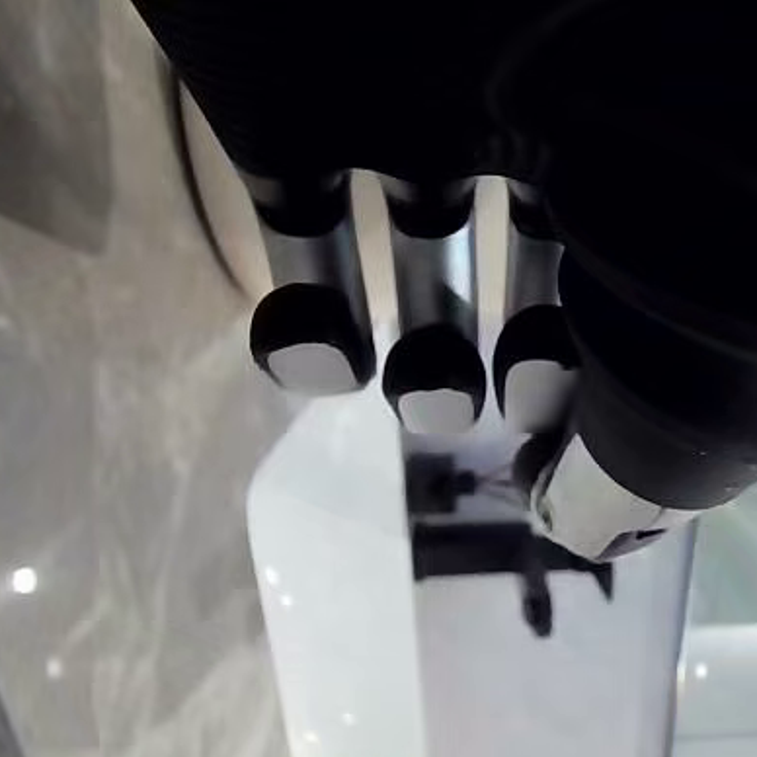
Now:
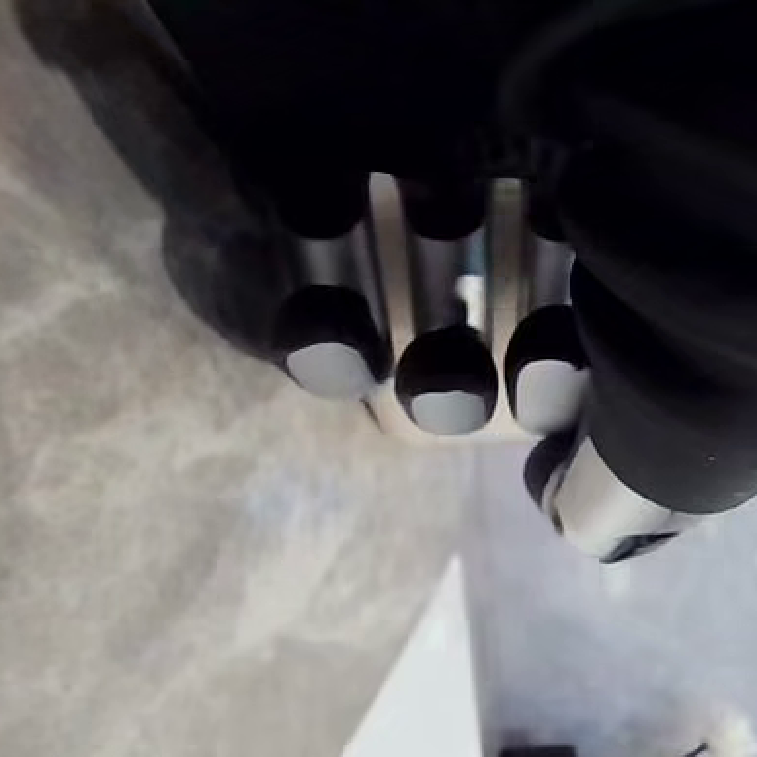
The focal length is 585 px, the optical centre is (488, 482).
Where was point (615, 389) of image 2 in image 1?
on the gripper
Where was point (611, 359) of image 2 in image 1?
on the gripper
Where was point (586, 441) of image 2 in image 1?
on the gripper
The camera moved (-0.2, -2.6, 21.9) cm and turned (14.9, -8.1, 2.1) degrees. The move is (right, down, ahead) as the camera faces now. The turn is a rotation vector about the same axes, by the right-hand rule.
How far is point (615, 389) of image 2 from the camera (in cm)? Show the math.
Same point in image 1: it moves with the camera, so can't triangulate
Estimated depth ≈ 7.2 cm
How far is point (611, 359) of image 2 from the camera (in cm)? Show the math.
Same point in image 1: it moves with the camera, so can't triangulate
Estimated depth ≈ 6.9 cm
